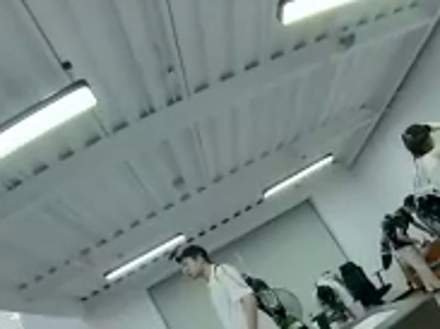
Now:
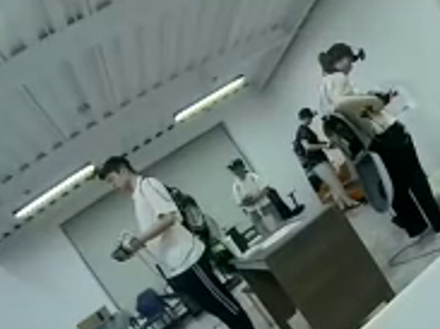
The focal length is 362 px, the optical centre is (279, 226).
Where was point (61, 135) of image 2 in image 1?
[155, 206]
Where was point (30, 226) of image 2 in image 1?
[118, 287]
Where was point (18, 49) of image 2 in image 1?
[119, 126]
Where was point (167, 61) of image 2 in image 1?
[259, 140]
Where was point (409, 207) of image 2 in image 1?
out of view
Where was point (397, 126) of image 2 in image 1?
out of view
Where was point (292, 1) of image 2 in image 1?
[379, 81]
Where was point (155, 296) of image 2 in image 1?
out of view
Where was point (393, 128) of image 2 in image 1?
out of view
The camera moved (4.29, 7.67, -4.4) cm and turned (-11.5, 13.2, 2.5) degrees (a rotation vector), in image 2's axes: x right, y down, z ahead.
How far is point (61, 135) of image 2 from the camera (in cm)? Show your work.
Same point in image 1: (155, 206)
Lens distortion: too large to triangulate
Depth ≈ 363.0 cm
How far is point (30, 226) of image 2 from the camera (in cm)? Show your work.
Same point in image 1: (118, 287)
Lens distortion: too large to triangulate
Depth ≈ 418.0 cm
